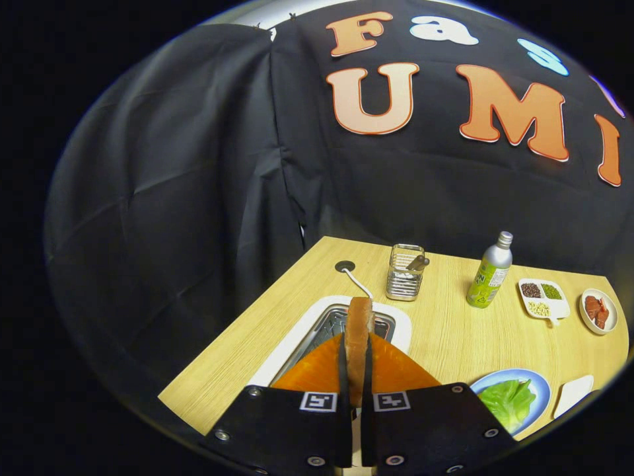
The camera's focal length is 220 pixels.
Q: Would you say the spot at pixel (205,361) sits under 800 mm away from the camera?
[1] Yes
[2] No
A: [1] Yes
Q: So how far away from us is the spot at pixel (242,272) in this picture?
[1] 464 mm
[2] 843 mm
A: [2] 843 mm
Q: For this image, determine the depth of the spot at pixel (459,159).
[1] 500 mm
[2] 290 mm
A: [1] 500 mm
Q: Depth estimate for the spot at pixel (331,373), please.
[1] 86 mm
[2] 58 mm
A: [1] 86 mm
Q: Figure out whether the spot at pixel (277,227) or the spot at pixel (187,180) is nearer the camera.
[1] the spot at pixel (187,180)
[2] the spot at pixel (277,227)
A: [1] the spot at pixel (187,180)
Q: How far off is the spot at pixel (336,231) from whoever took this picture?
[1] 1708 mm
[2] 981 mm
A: [2] 981 mm
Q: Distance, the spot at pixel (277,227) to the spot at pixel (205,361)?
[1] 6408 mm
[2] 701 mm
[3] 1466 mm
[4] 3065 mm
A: [2] 701 mm
